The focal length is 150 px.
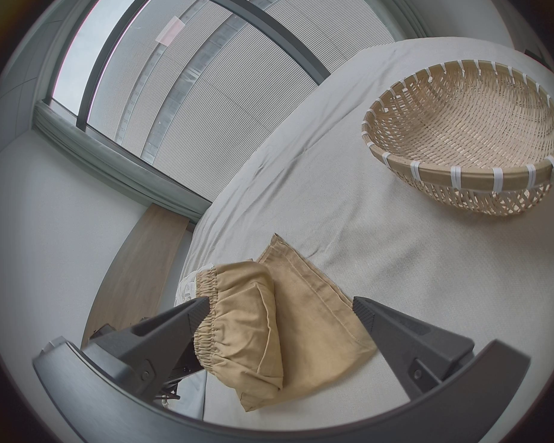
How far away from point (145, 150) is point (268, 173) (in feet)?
4.157

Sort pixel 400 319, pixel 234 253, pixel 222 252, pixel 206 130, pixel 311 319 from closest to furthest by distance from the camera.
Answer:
pixel 400 319 → pixel 311 319 → pixel 234 253 → pixel 222 252 → pixel 206 130

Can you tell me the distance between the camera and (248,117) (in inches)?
39.59

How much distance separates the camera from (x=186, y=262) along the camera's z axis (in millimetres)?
970

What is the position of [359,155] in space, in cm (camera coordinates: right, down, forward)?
(15.5, -12.4, 25.6)

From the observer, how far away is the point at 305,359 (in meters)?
0.160

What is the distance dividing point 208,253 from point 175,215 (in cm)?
90.3

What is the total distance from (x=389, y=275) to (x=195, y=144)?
1384 millimetres

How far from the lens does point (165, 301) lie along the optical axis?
0.819m

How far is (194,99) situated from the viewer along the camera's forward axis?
86.6cm

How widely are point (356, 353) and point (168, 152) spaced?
1.544 metres

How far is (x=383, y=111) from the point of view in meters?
0.176

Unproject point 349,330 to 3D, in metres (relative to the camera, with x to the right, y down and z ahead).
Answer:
(0.082, 0.125, 0.144)

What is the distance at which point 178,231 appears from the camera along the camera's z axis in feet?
3.952

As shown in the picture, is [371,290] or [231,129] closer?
[371,290]

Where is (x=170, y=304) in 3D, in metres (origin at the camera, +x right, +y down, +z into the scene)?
(-0.703, 0.546, 0.829)

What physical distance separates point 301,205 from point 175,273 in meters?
1.138

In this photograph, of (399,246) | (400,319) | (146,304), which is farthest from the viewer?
(146,304)

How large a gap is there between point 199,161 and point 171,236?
0.659 m

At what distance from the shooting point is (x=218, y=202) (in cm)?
104.9

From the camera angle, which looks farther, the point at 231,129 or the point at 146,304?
the point at 231,129

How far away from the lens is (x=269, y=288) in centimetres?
20.1

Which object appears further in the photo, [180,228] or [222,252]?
[180,228]
